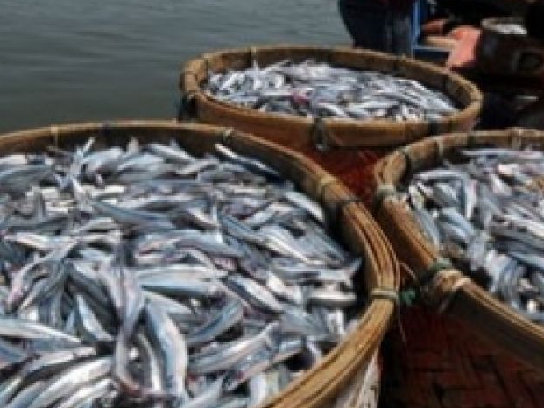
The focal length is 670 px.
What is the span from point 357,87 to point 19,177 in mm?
2406

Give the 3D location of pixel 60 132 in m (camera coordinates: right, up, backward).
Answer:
(-1.11, 0.37, -3.44)

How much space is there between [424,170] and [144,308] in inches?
69.1

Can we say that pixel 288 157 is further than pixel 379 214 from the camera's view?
Yes

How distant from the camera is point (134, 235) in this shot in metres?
2.57

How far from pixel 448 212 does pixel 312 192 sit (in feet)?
1.92

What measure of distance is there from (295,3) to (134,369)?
1797cm

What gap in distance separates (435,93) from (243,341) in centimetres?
324

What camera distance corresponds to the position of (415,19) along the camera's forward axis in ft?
25.4

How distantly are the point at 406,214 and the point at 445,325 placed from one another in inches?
19.3

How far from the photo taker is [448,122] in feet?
12.4

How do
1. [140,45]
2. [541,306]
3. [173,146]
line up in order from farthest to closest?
[140,45]
[173,146]
[541,306]

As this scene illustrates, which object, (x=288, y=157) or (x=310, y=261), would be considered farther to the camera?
(x=288, y=157)

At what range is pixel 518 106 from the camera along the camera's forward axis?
19.9 ft

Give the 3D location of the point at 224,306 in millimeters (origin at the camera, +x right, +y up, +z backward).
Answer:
(-150, -321, -2134)

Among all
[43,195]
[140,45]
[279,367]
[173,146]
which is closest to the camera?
[279,367]

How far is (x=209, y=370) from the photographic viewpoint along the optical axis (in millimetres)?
1917

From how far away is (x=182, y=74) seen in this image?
4405 mm

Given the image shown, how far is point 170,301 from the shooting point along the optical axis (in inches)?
84.9

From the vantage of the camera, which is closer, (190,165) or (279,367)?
(279,367)

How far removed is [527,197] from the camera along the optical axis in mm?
3075

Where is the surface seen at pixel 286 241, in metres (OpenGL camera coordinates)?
(0.05, -0.14, -2.58)

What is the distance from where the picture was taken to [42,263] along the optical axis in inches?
90.6
